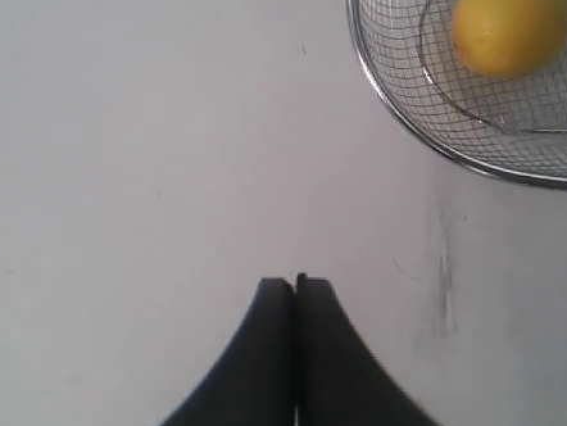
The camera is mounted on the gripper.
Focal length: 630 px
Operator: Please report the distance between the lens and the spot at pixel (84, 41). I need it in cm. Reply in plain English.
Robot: The distance between the lens and the spot at pixel (84, 41) is 37.6cm.
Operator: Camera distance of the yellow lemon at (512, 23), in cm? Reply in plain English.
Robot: Measured from the camera, the yellow lemon at (512, 23) is 31.8cm away.
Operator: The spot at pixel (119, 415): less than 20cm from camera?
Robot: no
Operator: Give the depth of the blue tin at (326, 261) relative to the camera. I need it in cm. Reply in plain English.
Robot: I can't answer that: there isn't a blue tin in the photo.
